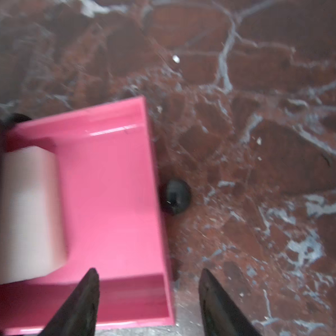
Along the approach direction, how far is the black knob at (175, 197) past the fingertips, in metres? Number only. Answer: 0.074
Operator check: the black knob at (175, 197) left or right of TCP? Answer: right
